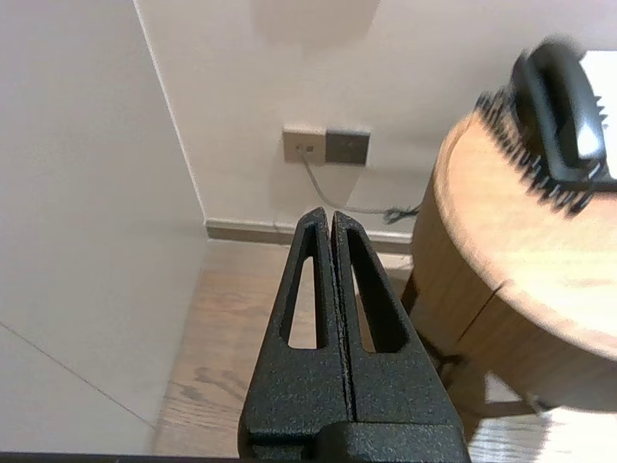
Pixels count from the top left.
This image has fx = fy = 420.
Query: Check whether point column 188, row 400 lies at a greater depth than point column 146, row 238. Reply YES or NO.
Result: YES.
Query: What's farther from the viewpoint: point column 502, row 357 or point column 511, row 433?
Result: point column 511, row 433
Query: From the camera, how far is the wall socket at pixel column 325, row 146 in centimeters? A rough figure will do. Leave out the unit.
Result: 85
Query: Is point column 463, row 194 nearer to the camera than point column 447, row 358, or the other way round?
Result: point column 463, row 194
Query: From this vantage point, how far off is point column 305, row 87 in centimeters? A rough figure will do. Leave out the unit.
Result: 74
